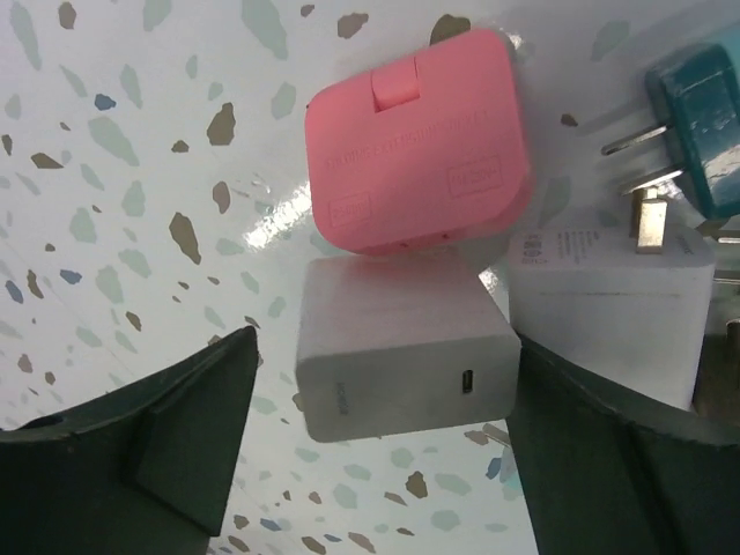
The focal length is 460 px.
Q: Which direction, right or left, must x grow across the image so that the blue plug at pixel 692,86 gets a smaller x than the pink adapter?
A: left
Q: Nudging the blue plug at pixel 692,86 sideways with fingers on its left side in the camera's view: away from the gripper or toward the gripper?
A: away from the gripper
